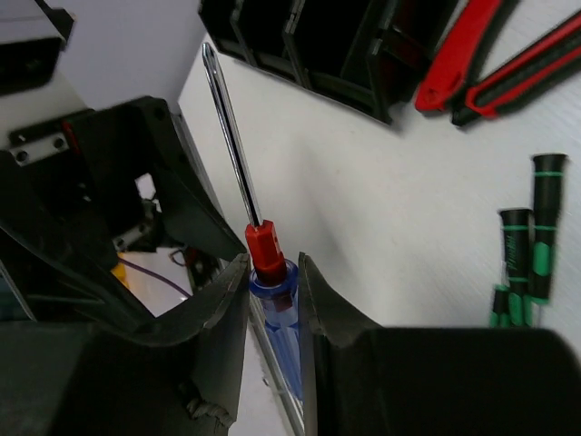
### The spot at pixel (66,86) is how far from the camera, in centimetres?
In camera coordinates, the spot at pixel (66,86) has a depth of 20.3 centimetres.

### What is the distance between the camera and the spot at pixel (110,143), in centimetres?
From the viewpoint of this photo, the spot at pixel (110,143) is 21.6 centimetres away.

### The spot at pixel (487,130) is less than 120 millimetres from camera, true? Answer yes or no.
No.

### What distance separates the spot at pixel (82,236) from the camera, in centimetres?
The range from the camera to the spot at pixel (82,236) is 21.5 centimetres.

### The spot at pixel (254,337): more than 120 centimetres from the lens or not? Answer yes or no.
No.

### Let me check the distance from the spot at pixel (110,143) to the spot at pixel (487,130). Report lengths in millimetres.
In the real scene, the spot at pixel (110,143) and the spot at pixel (487,130) are separated by 267 millimetres, point to point.

